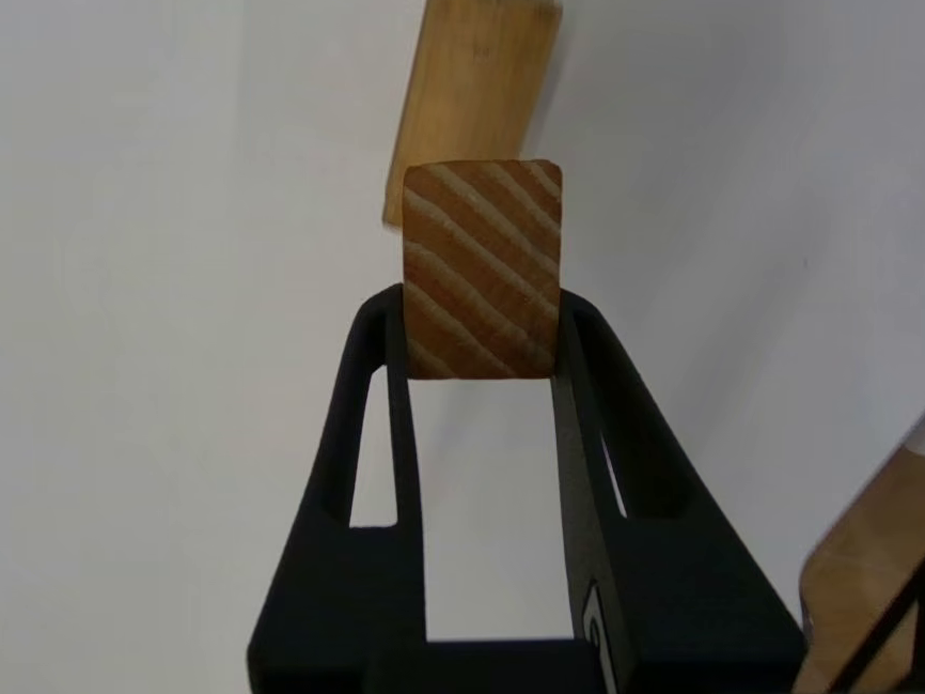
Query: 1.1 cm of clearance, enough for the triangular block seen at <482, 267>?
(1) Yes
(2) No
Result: 2
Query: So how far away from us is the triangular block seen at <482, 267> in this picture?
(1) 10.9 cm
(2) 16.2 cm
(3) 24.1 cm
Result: 1
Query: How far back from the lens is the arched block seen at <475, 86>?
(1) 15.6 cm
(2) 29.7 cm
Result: 1
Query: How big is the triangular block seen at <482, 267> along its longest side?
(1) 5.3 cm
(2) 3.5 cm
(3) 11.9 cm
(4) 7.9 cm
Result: 2
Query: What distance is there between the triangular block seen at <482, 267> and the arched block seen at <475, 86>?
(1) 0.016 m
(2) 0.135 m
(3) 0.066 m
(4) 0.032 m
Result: 3
